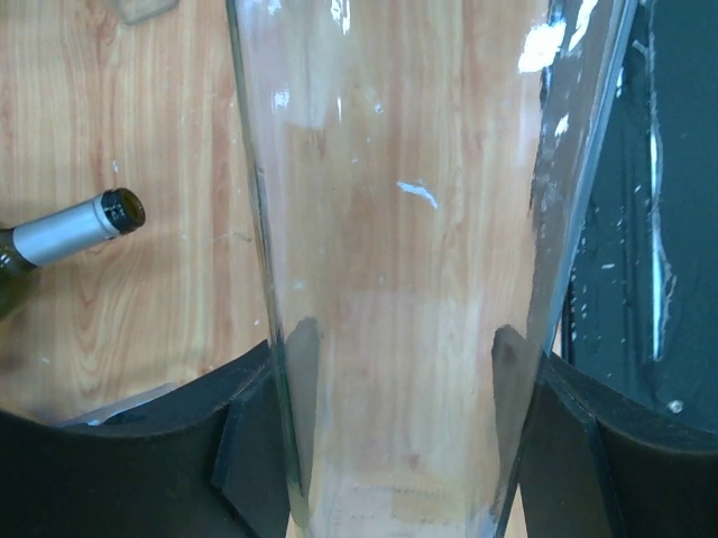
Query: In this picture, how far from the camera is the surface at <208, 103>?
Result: 0.399 meters
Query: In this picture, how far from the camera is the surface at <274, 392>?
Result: 0.101 meters
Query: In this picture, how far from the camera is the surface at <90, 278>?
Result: 0.410 meters
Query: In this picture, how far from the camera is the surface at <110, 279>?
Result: 0.408 meters
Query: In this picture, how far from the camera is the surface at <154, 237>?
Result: 0.403 meters
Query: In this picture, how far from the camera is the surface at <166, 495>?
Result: 0.061 meters
